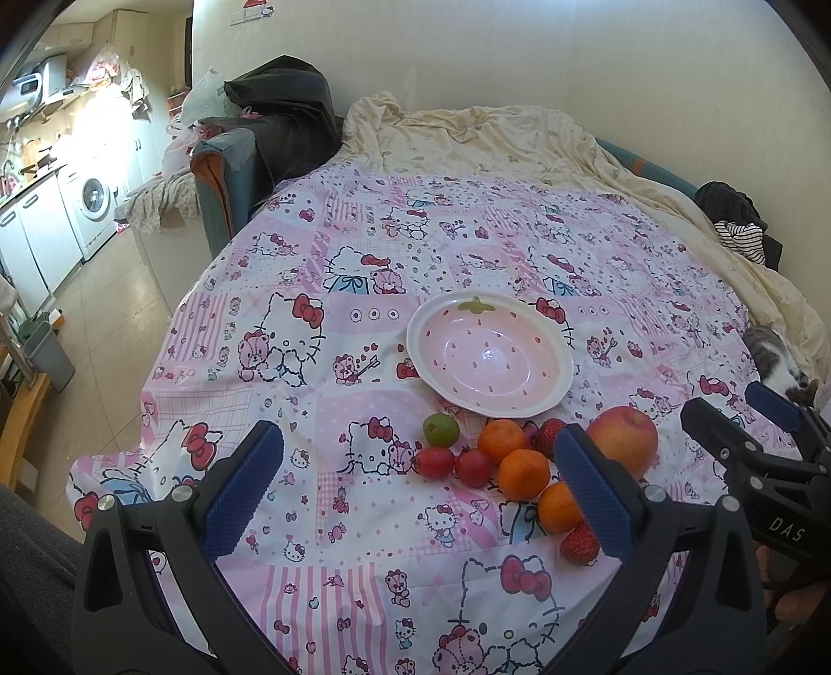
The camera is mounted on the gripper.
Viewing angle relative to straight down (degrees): 45
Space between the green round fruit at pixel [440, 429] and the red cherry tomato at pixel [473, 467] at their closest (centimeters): 1.6
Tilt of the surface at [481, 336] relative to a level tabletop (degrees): 2
